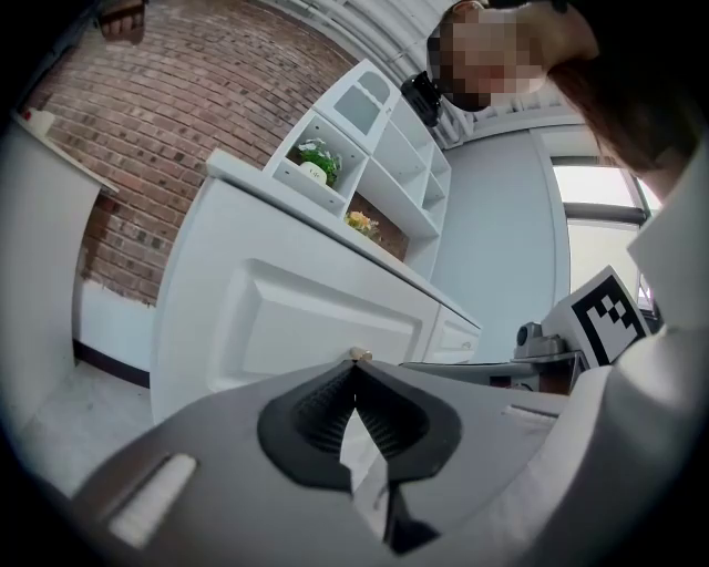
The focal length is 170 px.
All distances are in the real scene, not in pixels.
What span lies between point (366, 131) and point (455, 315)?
0.758 metres

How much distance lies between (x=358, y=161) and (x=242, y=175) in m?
0.672

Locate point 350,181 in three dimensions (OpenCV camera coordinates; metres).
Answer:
(-0.014, -0.391, 0.599)

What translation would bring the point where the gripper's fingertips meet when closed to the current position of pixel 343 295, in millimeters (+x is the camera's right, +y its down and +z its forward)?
(-19, -38, 64)

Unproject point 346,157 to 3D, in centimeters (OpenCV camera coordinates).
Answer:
(-3.4, -52.2, 61.7)

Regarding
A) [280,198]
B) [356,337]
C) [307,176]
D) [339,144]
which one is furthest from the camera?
[339,144]

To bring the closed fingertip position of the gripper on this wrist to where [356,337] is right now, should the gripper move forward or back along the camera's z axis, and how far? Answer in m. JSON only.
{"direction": "forward", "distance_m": 0.084}

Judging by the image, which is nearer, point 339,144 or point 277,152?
point 277,152

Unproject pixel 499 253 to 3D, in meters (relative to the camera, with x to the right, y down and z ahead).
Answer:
(1.014, -0.194, 0.951)

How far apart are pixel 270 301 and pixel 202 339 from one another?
0.215 ft

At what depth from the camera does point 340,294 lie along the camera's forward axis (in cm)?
17.2

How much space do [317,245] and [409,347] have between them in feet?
0.757

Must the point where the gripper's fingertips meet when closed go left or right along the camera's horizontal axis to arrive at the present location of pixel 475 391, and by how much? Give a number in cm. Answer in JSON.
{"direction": "right", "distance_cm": 4.2}

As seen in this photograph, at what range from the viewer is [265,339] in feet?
0.436

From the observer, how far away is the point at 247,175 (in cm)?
10.3

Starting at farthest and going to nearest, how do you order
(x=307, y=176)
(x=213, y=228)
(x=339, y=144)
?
(x=339, y=144) → (x=307, y=176) → (x=213, y=228)

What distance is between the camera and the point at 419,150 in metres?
0.984

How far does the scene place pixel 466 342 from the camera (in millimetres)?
511

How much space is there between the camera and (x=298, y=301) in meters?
0.147

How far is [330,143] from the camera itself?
55.5cm

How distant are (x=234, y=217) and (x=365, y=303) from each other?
155 mm

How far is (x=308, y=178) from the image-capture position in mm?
476

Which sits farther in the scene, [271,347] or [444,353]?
[444,353]

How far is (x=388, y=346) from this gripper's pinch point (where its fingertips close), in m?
0.139

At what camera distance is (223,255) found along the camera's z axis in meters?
0.106

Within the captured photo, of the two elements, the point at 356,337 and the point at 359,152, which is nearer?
the point at 356,337

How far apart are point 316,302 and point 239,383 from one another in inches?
4.19
